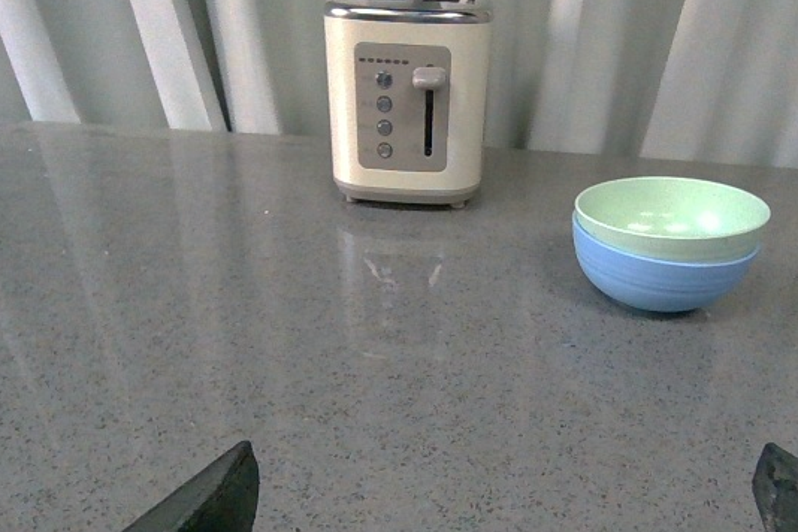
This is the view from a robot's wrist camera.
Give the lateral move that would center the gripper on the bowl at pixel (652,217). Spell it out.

Sixteen centimetres right.

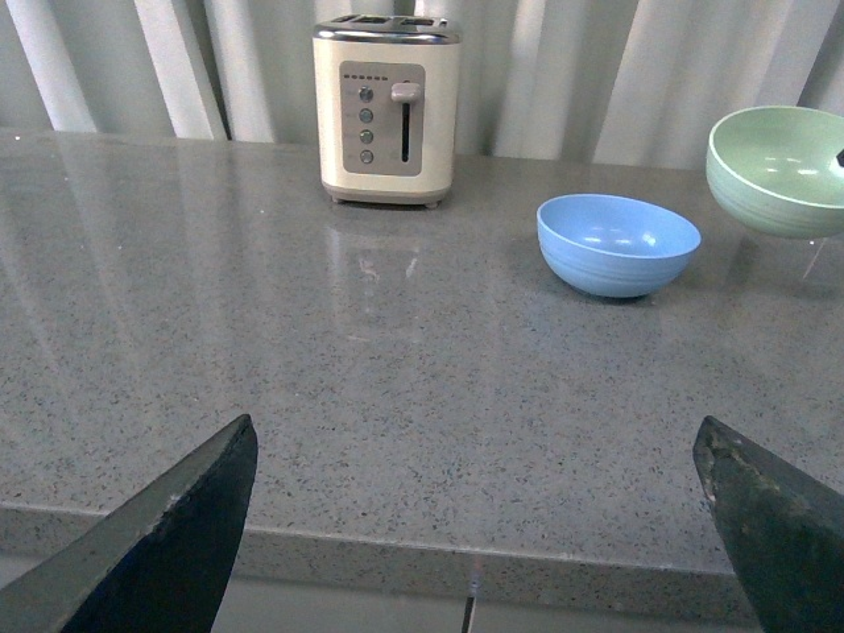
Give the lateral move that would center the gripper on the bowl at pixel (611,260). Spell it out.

Thirteen centimetres right.

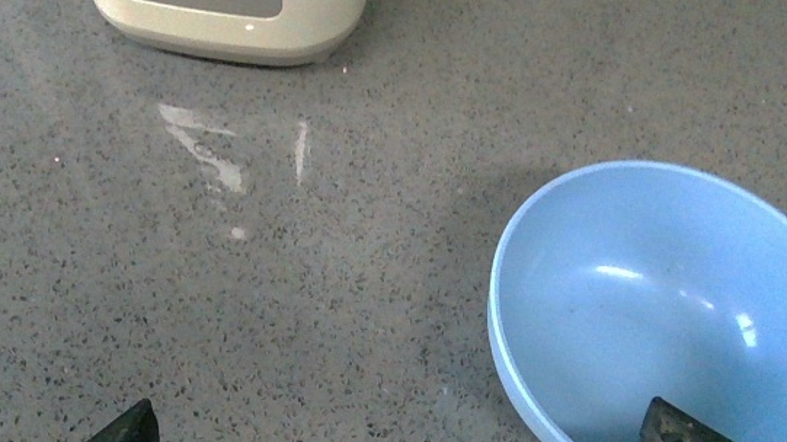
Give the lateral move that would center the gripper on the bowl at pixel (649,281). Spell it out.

Thirteen centimetres right.

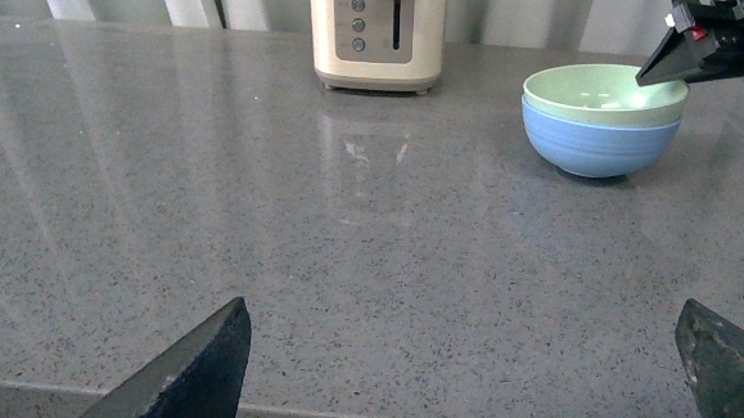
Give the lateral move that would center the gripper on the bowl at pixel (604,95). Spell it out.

Seventeen centimetres right.

